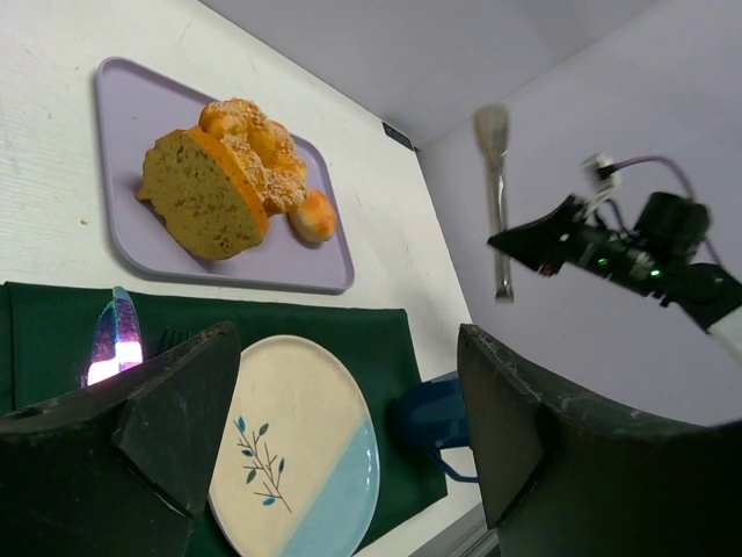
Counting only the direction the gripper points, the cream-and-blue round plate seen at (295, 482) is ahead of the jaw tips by 0.034 metres.
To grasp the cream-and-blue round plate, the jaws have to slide left.
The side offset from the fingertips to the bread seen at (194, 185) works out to 0.136 metres to the left.
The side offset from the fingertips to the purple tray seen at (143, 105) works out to 0.210 metres to the left.
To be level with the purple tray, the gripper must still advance 0.328 metres.
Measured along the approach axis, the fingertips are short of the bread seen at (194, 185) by 0.219 metres.
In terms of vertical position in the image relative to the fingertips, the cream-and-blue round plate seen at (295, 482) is further down.
